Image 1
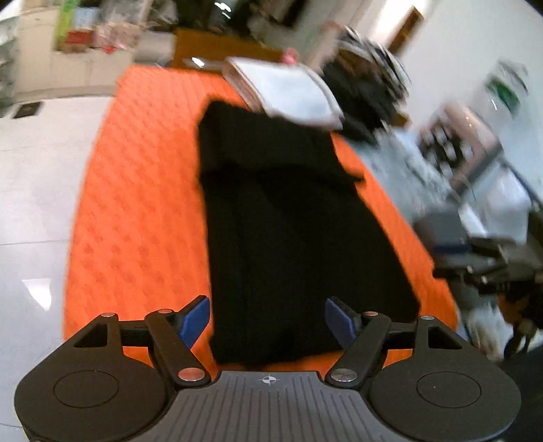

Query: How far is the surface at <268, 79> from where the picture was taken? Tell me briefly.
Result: Looks like 22.8in.
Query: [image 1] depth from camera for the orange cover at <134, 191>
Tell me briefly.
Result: Around 11.1in.
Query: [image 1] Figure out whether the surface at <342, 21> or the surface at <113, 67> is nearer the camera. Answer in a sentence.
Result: The closer one is the surface at <113, 67>.
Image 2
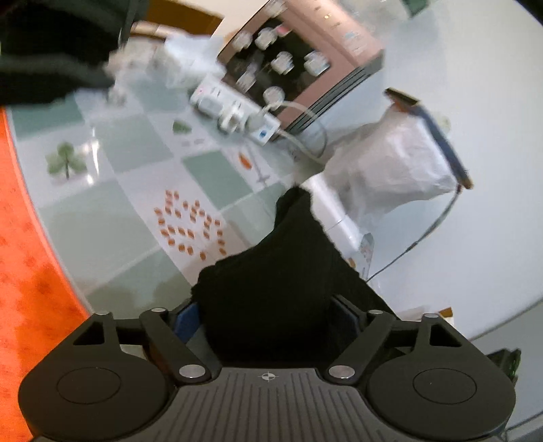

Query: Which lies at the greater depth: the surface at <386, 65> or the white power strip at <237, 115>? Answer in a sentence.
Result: That would be the surface at <386, 65>.
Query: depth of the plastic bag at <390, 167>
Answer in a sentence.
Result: The camera is 13.4in from the plastic bag at <390, 167>.
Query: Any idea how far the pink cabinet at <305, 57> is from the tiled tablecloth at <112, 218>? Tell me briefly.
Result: Roughly 19.1in.
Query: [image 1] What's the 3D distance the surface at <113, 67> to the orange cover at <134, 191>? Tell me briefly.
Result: Estimated: 85.7in.
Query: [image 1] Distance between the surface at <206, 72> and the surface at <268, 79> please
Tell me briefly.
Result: Just about 10.9in.
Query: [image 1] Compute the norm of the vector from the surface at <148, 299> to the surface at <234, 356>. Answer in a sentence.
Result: It comes to 3.6in.
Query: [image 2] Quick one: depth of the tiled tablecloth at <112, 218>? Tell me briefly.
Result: Approximately 8.6in.
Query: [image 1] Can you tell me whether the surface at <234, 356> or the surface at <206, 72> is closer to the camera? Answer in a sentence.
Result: It's the surface at <234, 356>.
